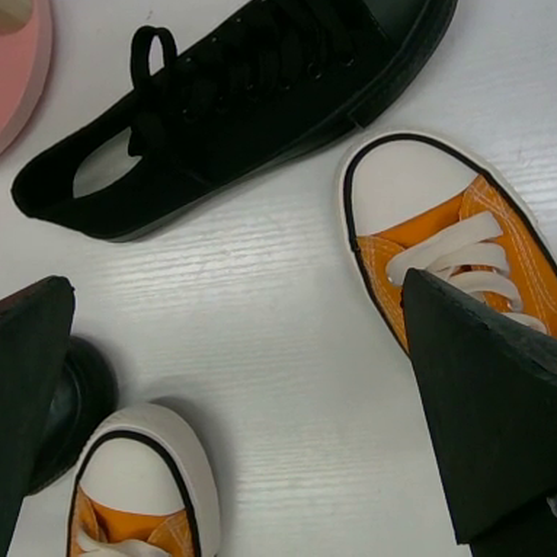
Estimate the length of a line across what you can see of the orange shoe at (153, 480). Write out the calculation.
True size ≈ 7.3 cm
Edge pixels: (76, 480), (213, 480)
Apparent size = 213 - 76 = 137 px
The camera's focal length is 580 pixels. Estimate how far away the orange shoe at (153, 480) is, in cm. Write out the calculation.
Depth = focal length · true size / apparent size = 580 · 7.3 / 137 = 30.9 cm
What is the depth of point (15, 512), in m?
0.115
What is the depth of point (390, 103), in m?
0.306
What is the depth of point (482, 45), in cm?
30.5
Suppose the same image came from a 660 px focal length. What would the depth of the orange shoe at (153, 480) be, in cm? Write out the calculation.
Depth = focal length · true size / apparent size = 660 · 7.3 / 137 = 35.2 cm
